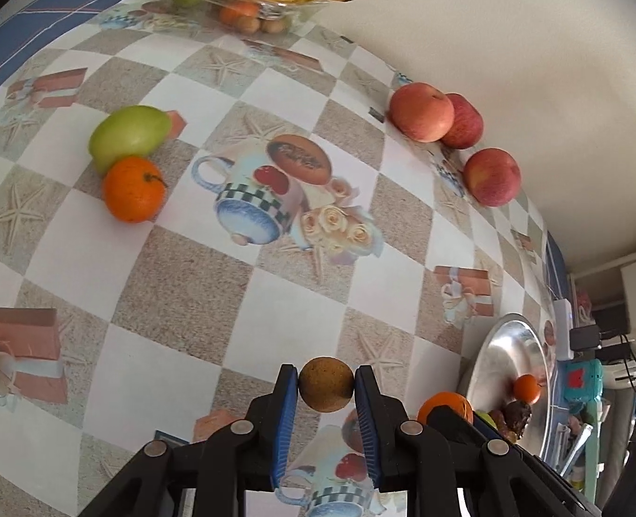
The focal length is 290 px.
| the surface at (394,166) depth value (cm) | 25 |
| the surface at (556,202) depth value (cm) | 44 |
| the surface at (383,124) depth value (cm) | 27 |
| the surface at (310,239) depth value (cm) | 19 |
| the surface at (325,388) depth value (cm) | 11 |
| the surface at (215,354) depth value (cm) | 14 |
